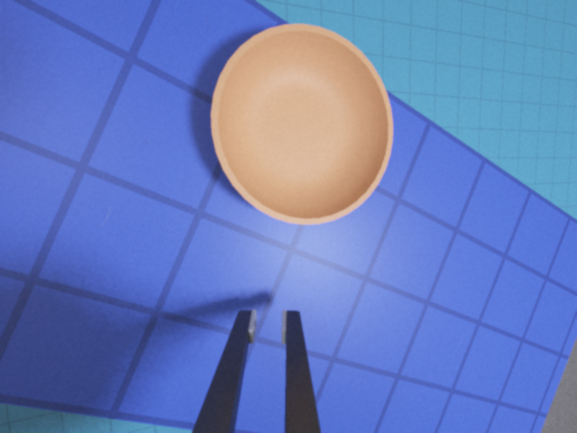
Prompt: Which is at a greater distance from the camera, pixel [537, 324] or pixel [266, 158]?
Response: Pixel [537, 324].

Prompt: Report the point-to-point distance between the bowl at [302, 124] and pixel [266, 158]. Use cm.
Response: 2.8 centimetres.

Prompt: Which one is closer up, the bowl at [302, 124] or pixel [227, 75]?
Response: Pixel [227, 75].

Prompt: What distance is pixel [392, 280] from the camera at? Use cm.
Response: 18.8 centimetres.

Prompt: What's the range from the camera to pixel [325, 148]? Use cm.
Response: 16.0 centimetres.

